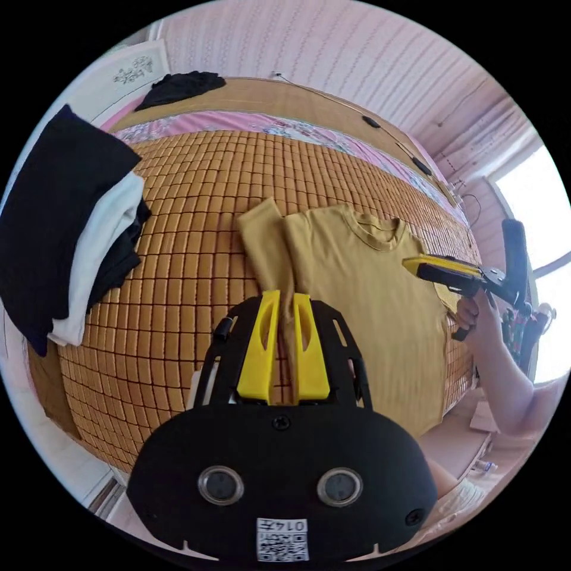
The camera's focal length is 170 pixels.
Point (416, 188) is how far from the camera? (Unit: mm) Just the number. 594
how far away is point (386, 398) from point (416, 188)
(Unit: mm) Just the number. 910
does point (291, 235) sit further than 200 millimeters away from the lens Yes
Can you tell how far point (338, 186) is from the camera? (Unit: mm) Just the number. 413
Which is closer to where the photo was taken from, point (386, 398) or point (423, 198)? point (386, 398)
